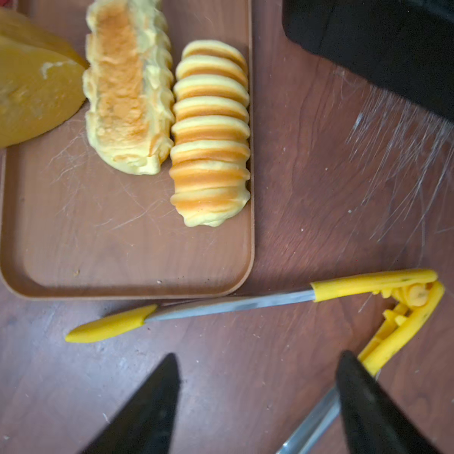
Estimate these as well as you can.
(1) Please find the distance between the brown tray at (x=94, y=237) and the gripper's fingertips. Give it in centimetres. No need to be exact. Leave out the unit.
Solution: 21
